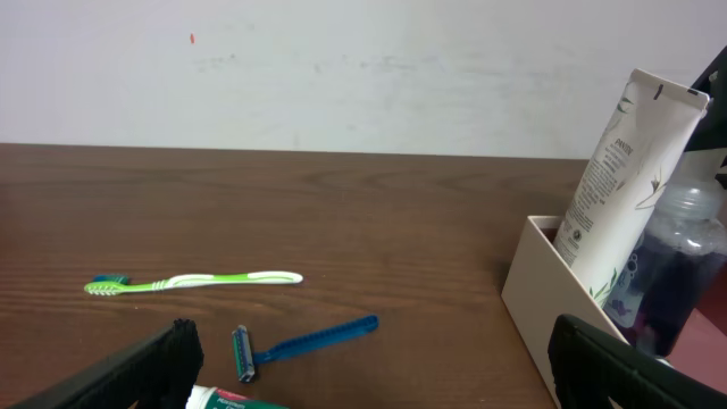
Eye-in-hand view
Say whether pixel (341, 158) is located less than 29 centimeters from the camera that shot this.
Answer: Nope
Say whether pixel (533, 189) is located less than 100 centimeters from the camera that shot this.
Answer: Yep
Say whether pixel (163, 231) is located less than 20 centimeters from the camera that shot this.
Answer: Nope
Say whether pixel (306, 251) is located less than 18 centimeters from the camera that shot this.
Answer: Nope
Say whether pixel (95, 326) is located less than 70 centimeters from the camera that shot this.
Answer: Yep
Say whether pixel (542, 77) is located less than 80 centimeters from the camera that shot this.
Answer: Yep
